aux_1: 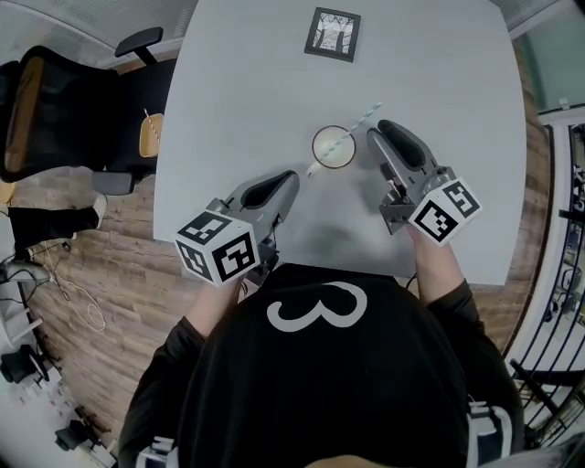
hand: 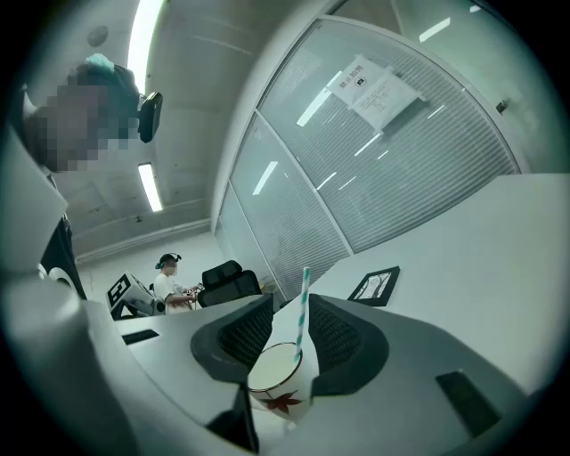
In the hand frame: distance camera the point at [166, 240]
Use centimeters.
about 279 centimeters
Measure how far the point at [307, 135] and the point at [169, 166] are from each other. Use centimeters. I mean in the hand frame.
about 288 centimeters
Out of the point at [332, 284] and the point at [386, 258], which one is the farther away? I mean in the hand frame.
the point at [332, 284]
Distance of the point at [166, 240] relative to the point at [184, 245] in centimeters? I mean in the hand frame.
about 54 centimeters
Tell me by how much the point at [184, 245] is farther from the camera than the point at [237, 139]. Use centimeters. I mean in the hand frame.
about 152 centimeters
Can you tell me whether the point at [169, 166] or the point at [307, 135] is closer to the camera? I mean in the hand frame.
the point at [307, 135]
